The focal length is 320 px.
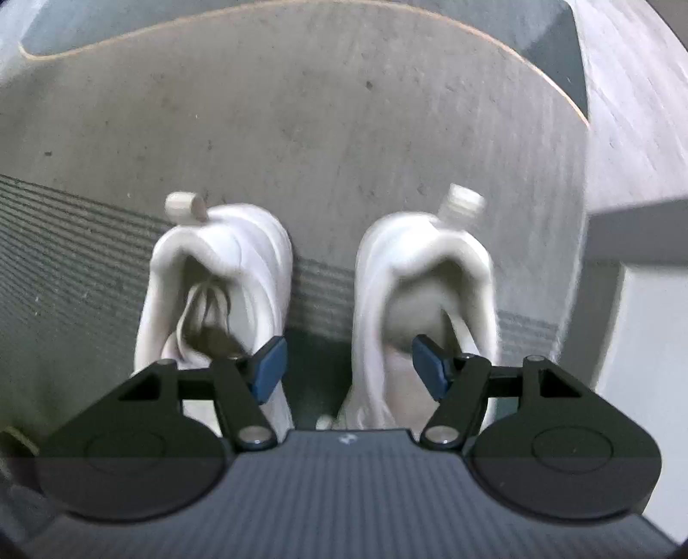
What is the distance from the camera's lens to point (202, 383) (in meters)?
0.081

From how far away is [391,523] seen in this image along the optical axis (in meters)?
0.037

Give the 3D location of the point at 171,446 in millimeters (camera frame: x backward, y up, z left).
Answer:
(-49, -33, 35)

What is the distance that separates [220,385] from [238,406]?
0.041 ft

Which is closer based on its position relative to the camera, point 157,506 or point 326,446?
point 157,506

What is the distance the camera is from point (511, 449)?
50 mm

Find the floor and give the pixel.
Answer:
(300, 107)

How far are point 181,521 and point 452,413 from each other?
0.195 ft

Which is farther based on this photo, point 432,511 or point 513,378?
point 513,378

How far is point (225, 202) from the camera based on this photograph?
25.5 centimetres

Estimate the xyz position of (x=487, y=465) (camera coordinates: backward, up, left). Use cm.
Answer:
(-4.7, -3.4, -2.4)

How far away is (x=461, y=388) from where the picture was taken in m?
0.077

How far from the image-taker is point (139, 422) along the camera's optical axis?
0.178ft

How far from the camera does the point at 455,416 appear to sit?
6.5 centimetres

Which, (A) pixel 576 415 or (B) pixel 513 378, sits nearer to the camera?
(A) pixel 576 415

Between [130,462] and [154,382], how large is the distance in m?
0.038

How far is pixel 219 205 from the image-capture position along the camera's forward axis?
0.253 m
